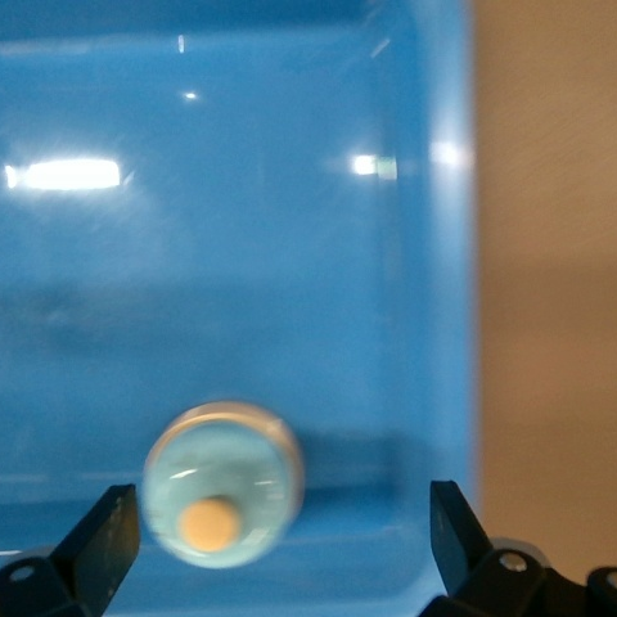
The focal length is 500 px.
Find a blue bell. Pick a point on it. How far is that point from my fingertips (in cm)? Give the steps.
Where the fingertips would meet: pixel (283, 491), depth: about 16.4 cm
Blue bell: pixel (223, 486), depth: about 18.3 cm
Forward = object depth - fingertip depth = 18.3 - 16.4 = 1.9 cm
Right of the fingertips: about -2.4 cm
Down from the fingertips: about 0.5 cm
Straight-line distance = sqrt(forward^2 + right^2 + down^2) = sqrt(1.9^2 + (-2.4)^2 + 0.5^2) = 3.1 cm
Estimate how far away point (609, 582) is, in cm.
9.5
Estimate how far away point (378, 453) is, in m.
0.219
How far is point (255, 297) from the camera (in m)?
0.208
